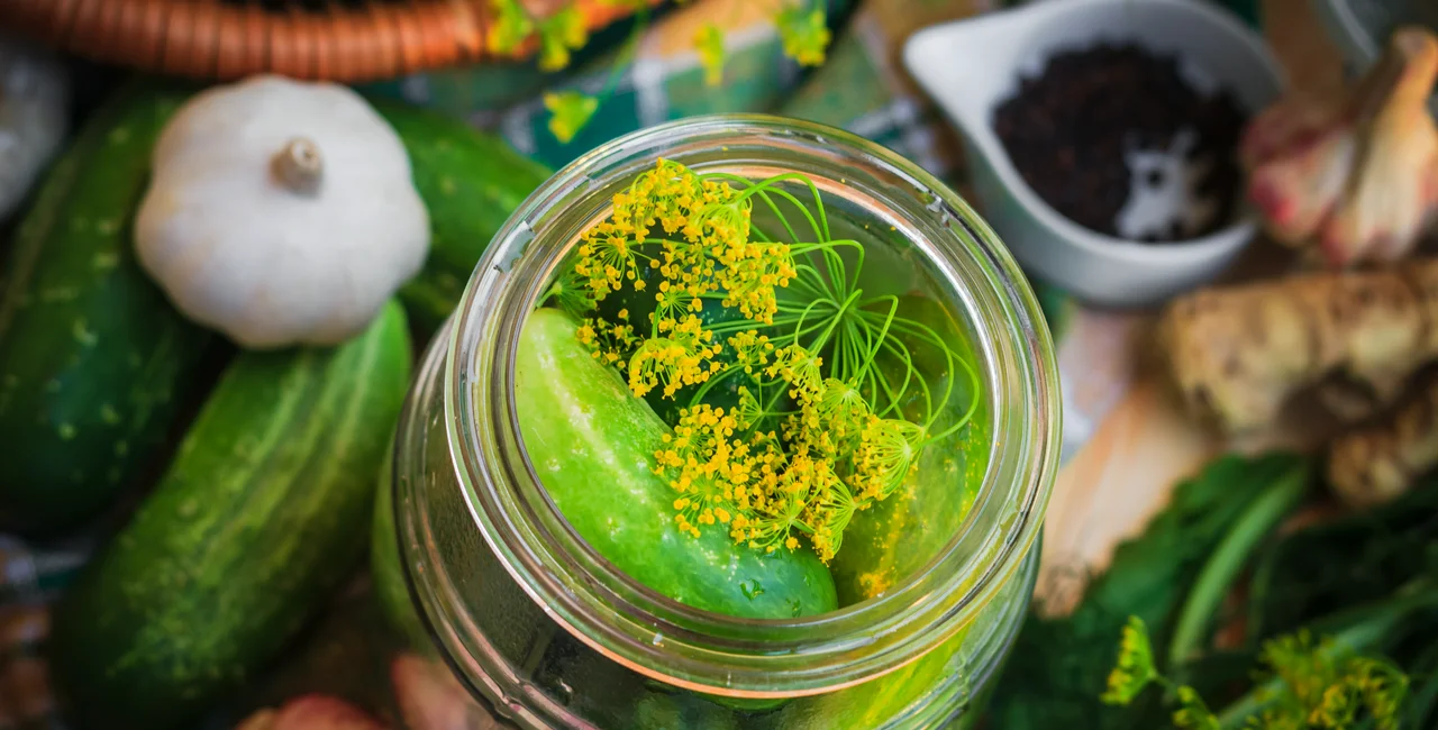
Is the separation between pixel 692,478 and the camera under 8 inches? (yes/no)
no
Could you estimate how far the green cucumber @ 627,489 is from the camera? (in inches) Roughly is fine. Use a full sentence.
The camera depth at the green cucumber @ 627,489 is 11 inches.
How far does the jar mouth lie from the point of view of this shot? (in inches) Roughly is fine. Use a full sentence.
The camera depth at the jar mouth is 10 inches.
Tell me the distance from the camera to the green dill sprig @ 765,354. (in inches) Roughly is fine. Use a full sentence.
The green dill sprig @ 765,354 is at a depth of 11 inches.
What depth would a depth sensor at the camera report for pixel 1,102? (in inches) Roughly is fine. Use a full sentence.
The depth of pixel 1,102 is 16 inches.
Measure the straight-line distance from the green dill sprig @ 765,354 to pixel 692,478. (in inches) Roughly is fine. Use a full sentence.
The real-world distance between the green dill sprig @ 765,354 and pixel 692,478 is approximately 1 inch.
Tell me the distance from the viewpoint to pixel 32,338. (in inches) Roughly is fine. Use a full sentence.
The camera depth at pixel 32,338 is 15 inches.
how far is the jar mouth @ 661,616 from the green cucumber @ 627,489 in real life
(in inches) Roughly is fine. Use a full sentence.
Measured in 3D, the distance from the green cucumber @ 627,489 to the jar mouth @ 661,616 is 1 inch.
